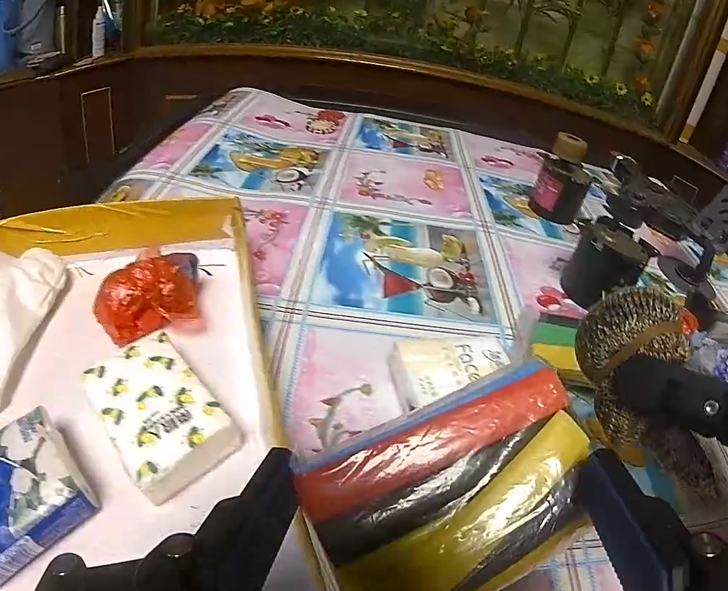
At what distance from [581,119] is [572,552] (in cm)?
136.8

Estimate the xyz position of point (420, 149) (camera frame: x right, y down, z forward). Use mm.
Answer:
(68, -189, 546)

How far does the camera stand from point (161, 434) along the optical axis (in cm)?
17.0

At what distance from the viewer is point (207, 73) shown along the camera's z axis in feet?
3.899

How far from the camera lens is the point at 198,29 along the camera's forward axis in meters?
1.141

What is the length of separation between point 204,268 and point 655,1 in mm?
1578

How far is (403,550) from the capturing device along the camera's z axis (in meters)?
0.097

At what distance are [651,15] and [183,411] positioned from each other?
1646 millimetres

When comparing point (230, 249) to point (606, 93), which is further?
point (606, 93)

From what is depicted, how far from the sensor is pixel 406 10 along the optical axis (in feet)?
3.742

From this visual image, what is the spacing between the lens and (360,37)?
118.4 centimetres

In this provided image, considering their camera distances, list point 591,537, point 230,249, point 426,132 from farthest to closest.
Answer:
1. point 426,132
2. point 230,249
3. point 591,537

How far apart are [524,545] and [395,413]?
138 millimetres

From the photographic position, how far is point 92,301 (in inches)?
9.98

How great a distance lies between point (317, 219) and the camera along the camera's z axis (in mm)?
374

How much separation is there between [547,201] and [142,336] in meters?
0.399

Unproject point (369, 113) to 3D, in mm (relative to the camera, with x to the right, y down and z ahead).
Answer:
(1, -281, 646)

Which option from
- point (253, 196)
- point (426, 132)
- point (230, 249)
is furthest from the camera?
point (426, 132)

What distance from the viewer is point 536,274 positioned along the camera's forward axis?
354 millimetres

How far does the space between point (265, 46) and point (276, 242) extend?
3.596 feet

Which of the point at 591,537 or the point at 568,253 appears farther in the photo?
the point at 568,253

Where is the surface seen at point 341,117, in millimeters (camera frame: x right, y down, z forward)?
(-39, -256, 605)
